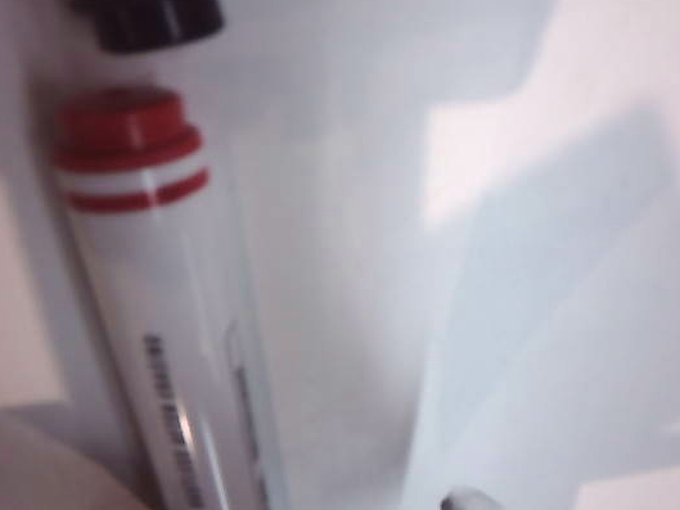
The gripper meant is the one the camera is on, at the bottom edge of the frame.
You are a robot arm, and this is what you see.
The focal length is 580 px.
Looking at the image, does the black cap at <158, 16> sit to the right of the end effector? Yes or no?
No.
